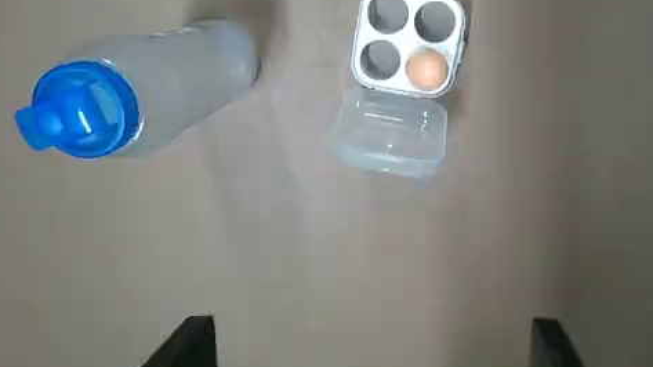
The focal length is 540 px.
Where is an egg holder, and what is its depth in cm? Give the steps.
Pixel: (413, 20)
Edge pixels: (355, 32), (462, 49)
Apparent size = sqrt((462 - 355)**2 + (49 - 32)**2) = 108 px
Real size ~ 10.9 cm
Depth = focal length * real size / apparent size = 540 * 10.9 / 108 = 54.5 cm
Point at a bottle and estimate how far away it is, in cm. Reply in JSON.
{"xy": [129, 93], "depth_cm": 35.3}
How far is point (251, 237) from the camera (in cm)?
63.5
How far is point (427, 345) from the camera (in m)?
0.671
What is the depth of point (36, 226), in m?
0.639
